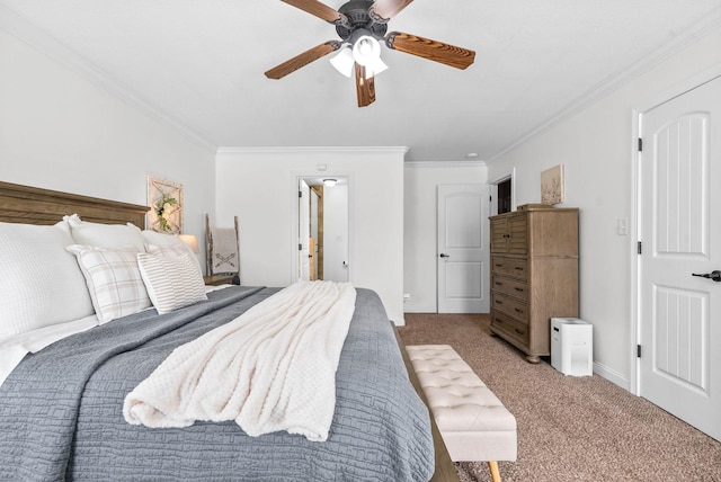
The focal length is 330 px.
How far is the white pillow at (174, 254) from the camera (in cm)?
207.0
